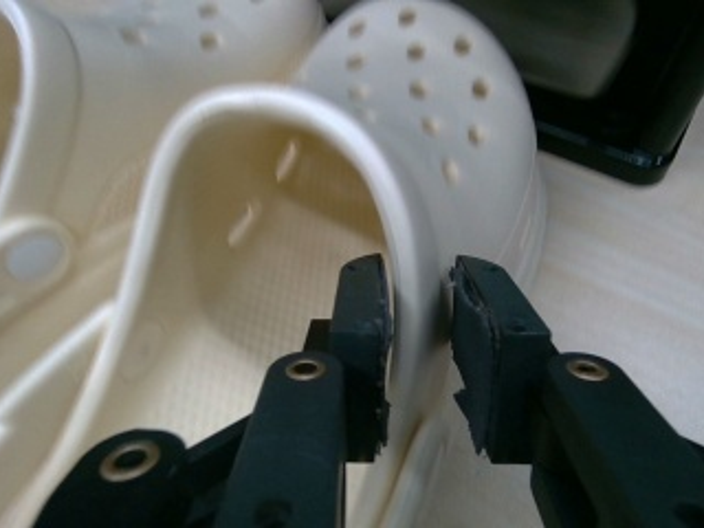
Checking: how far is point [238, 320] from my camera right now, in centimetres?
About 18.1 cm from the camera.
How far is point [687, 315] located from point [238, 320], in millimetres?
Straight line: 166 mm.
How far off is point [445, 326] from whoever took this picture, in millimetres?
Roughly 107 mm from the viewpoint.
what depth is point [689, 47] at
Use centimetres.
About 15.6 cm from the camera.
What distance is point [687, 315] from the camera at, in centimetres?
Maybe 16.8 cm.
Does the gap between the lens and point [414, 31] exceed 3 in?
Yep
